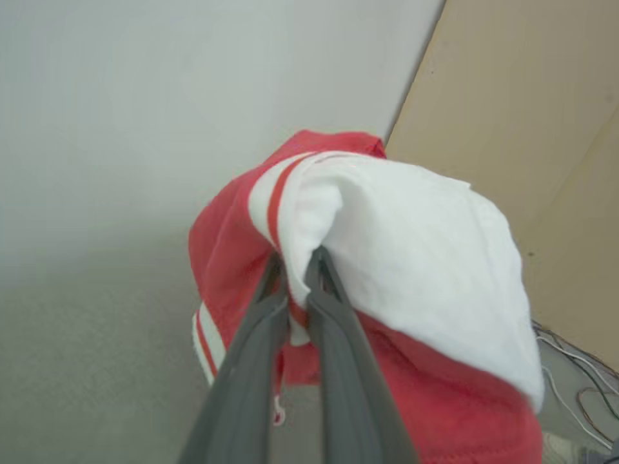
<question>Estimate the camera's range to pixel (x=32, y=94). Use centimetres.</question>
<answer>That's 36.7 cm.</answer>
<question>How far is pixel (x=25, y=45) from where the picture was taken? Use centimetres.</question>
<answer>Somewhere near 33.4 cm.</answer>
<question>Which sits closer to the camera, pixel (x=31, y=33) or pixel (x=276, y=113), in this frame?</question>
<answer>That's pixel (x=31, y=33).</answer>
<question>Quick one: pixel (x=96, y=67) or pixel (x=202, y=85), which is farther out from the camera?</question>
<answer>Farther: pixel (x=202, y=85)</answer>
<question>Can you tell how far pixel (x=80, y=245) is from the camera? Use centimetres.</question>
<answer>Roughly 53.7 cm from the viewpoint.</answer>
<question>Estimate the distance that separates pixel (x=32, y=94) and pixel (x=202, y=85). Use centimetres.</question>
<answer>25.8 cm</answer>
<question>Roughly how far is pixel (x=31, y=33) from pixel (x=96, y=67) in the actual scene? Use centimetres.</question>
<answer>Approximately 8.2 cm.</answer>
